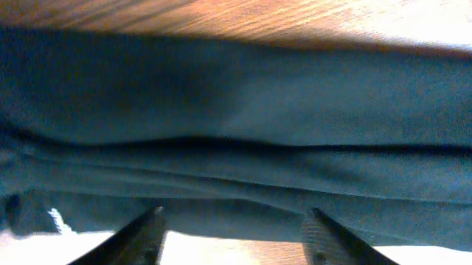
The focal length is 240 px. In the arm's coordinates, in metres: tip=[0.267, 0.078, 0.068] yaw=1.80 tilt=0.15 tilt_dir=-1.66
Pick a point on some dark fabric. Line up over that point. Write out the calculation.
Dark fabric: at (197, 124)
Where the gripper would land: (246, 160)
Offset right in the picture ≈ -0.028 m
Offset up in the picture ≈ 0.019 m
Picture right, in the arm's axes = (cos(yaw), sin(yaw)) = (cos(1.80), sin(1.80)) = (-0.227, 0.974)
Picture up, in the arm's axes = (-sin(yaw), cos(yaw)) = (-0.974, -0.227)
Move = offset right × picture right + offset up × picture up = -0.028 × (-0.227, 0.974) + 0.019 × (-0.974, -0.227) = (-0.012, -0.032) m
New position = tip + move = (0.267, 0.078) + (-0.012, -0.032) = (0.255, 0.046) m
Distance to move = √((-0.012)² + (-0.032)²) = 0.034 m
Lined up already (within 0.02 m)? 0.034 ≥ 0.02, so no
